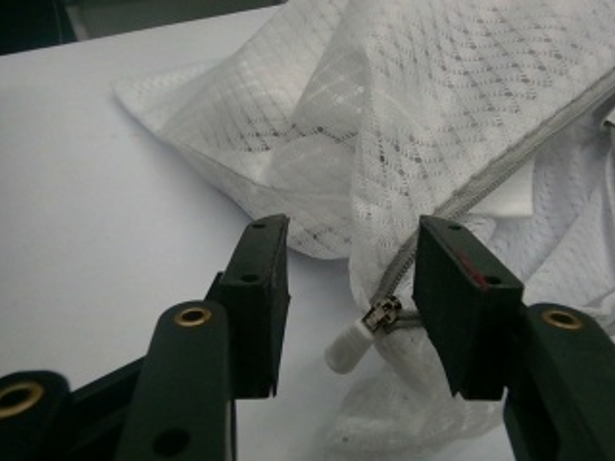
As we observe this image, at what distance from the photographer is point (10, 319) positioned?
16.3 centimetres

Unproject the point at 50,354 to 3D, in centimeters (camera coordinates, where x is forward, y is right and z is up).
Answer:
(15.3, -9.4, -4.5)

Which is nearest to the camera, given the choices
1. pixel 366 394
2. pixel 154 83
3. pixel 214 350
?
pixel 214 350

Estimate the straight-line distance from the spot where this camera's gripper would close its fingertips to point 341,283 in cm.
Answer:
6.5

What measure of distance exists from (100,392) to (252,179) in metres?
0.146

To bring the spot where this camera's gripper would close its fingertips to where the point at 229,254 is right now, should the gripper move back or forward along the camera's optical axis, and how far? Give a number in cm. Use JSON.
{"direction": "forward", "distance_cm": 7.5}

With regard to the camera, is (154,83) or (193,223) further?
(154,83)

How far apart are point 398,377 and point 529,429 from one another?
0.258 ft

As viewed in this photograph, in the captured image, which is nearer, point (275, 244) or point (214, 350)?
point (214, 350)

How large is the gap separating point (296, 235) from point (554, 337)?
0.411 ft

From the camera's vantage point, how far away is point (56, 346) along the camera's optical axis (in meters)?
0.156

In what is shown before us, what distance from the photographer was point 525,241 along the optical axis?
0.187 meters

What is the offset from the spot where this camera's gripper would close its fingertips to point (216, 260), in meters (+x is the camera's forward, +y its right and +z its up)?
(0.073, -0.052, -0.006)

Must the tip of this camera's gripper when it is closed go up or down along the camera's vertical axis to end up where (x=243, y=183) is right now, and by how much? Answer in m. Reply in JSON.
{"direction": "up", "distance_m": 0.030}

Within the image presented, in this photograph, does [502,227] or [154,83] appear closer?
[502,227]

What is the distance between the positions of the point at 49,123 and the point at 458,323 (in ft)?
0.938

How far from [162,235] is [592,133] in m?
0.254

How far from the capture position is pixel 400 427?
13.2cm

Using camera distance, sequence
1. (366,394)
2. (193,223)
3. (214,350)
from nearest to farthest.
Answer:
(214,350)
(366,394)
(193,223)

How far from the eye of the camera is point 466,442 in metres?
0.132

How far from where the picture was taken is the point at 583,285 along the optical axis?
17.2 cm

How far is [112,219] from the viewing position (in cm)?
20.5

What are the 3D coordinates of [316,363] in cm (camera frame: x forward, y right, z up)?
(15.0, 0.3, -4.8)

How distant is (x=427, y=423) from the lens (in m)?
0.132

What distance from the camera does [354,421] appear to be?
0.135m

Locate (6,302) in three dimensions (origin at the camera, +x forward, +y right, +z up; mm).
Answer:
(169, -122, -29)

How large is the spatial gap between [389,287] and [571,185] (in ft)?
0.541
